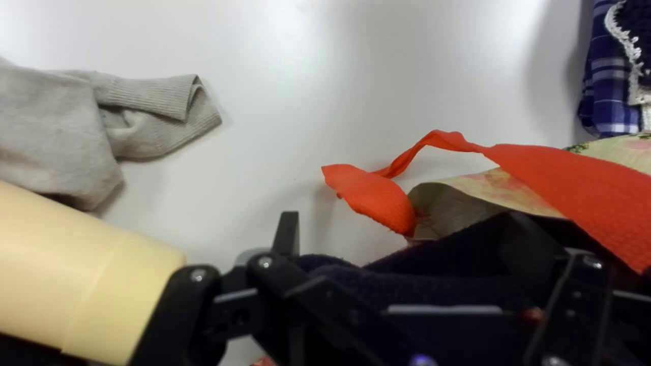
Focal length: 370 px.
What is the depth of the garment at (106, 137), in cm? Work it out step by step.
Physical span ≈ 10.7 cm
Opposite edges: (101, 201), (111, 76)
Apparent span = √((111 − 101)² + (201 − 76)²) = 125 px
Distance from the camera = focal length × physical span / apparent span = 370 × 10.7 / 125 = 31.7 cm
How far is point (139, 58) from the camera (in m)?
0.34
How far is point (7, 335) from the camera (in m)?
0.27
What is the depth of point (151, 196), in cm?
34.6
